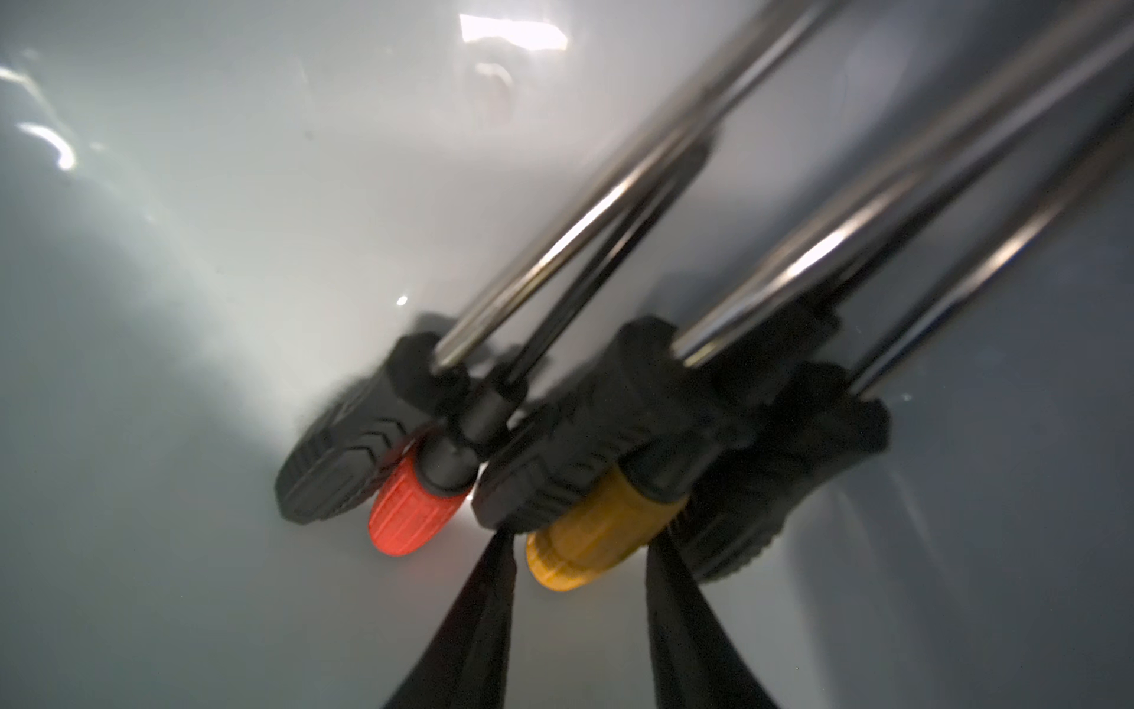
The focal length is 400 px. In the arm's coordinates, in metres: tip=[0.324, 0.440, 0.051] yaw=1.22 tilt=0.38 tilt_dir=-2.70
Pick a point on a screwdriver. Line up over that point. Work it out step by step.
Screwdriver: pixel (344, 456)
Going straight down, the gripper lands at: (587, 570)
Offset right in the picture ≈ -0.053 m
Offset up in the picture ≈ 0.028 m
Picture right, in the arm's axes = (cos(yaw), sin(yaw)) = (cos(1.22), sin(1.22)) = (0.344, 0.939)
Picture up, in the arm's axes = (-sin(yaw), cos(yaw)) = (-0.939, 0.344)
Move = offset right · picture right + offset up · picture up = -0.053 · (0.344, 0.939) + 0.028 · (-0.939, 0.344) = (-0.045, -0.040) m
Goal = tip + move = (0.324, 0.440) + (-0.045, -0.040) = (0.279, 0.400) m
Length of the move = √((-0.045)² + (-0.040)²) = 0.060 m
Lined up before moving (within 0.02 m)? 0.060 ≥ 0.02, so no
